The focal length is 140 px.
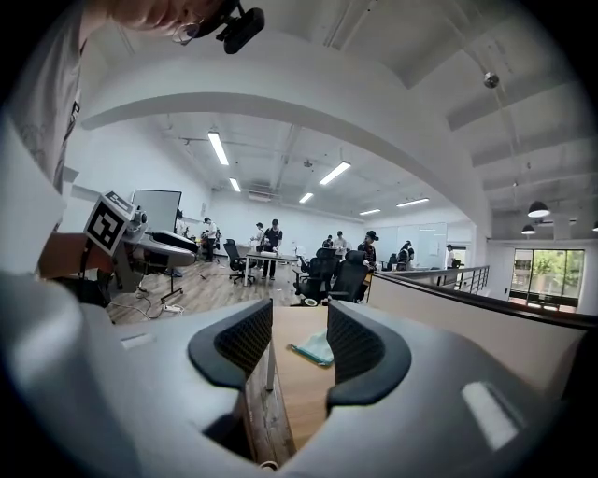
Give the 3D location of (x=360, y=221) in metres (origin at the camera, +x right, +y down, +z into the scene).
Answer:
(2.899, -0.589, 6.197)

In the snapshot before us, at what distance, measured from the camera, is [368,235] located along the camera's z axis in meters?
2.52

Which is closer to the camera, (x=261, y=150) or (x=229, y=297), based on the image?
(x=229, y=297)

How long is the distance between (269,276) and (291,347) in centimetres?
378.7

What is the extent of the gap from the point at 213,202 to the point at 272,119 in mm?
5498

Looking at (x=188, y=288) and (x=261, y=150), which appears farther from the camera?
(x=261, y=150)

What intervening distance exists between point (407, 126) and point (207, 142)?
162.37 inches

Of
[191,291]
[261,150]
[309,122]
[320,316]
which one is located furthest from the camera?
[261,150]

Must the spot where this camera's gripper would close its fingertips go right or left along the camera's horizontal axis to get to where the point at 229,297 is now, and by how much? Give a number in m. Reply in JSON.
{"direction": "left", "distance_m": 1.275}

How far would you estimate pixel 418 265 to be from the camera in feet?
13.25

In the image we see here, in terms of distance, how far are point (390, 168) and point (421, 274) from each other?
139.17 inches

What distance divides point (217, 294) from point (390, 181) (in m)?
5.92

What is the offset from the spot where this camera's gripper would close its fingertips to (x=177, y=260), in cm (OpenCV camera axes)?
(-19.4, -1.0, 8.9)

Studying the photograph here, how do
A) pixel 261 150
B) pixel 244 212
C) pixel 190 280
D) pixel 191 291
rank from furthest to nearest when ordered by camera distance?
pixel 244 212 → pixel 261 150 → pixel 190 280 → pixel 191 291

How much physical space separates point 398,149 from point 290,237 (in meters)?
4.88

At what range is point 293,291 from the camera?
10.417ft

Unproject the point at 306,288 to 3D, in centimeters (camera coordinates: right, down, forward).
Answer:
(13.0, 82.3, 204.7)

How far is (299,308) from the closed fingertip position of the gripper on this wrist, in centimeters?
88.5

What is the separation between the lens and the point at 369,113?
0.97 m

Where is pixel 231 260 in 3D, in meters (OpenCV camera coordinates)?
(-1.657, 0.642, 3.329)

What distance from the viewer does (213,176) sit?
4.91m

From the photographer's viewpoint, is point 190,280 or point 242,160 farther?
point 242,160

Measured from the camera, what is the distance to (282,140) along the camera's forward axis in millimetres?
2953

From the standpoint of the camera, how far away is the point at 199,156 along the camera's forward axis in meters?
3.47

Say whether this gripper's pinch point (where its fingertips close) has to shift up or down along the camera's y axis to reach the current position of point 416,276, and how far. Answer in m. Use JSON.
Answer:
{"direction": "down", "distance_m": 0.424}

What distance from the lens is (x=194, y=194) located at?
14.237 feet

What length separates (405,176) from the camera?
3.71m
